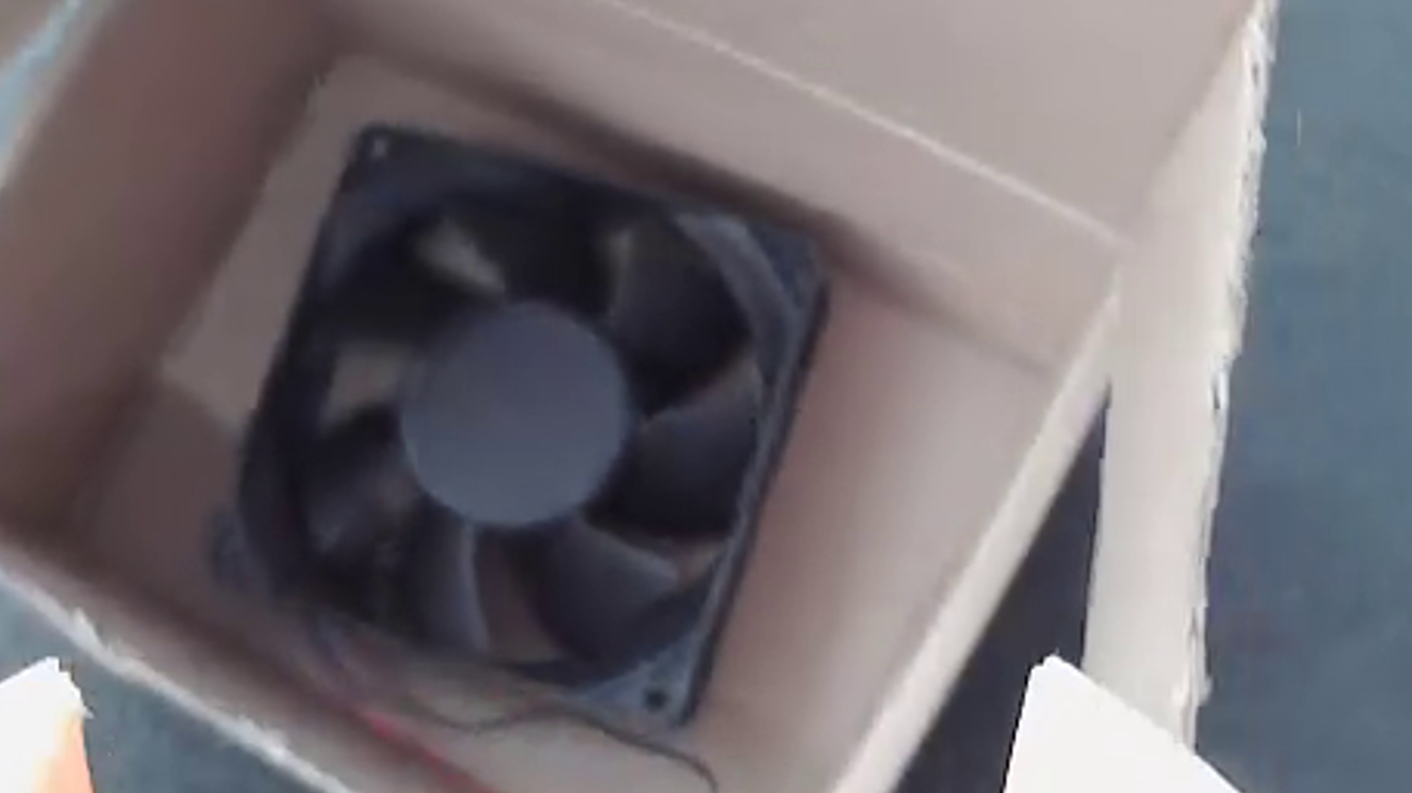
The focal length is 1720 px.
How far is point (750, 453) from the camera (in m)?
0.300
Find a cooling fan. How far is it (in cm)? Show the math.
Location: (518, 416)
Opposite edges: (443, 656), (597, 181)
Size in pixels = sqrt((597 - 443)**2 + (656 - 181)**2) = 499 px
Actual size ~ 8.9 cm
Distance = focal length * actual size / size in pixels = 1720 * 8.9 / 499 = 30.7 cm
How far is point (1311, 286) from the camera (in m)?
0.312
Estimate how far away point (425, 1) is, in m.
0.297
